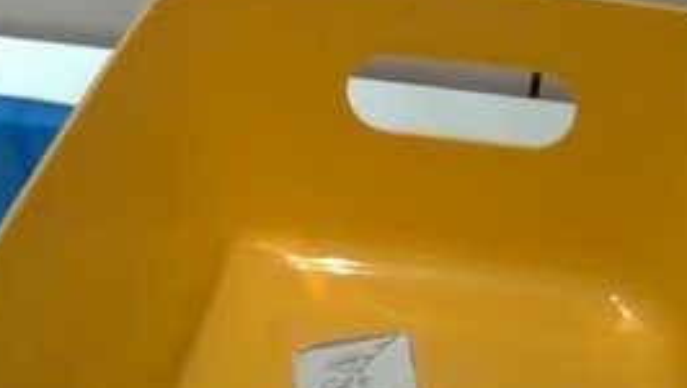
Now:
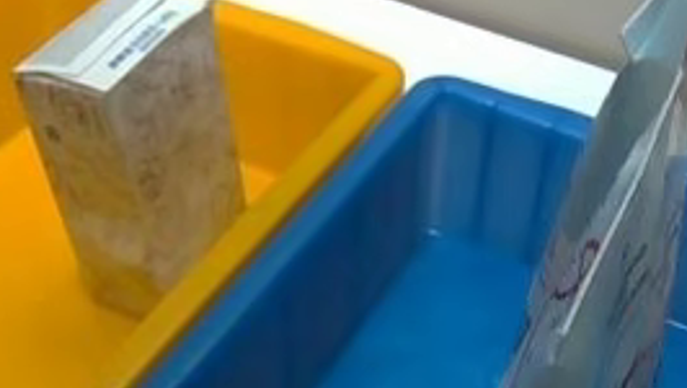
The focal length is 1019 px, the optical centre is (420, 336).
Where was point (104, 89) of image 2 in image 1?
out of view
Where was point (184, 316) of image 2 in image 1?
out of view
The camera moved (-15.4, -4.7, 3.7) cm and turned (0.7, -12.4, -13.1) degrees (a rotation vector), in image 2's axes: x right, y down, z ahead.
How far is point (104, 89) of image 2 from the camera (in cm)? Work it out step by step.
In image 1: out of view, so can't triangulate
Depth ≈ 27.0 cm
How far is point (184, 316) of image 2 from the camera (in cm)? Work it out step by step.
In image 1: out of view, so can't triangulate
Depth ≈ 27.4 cm
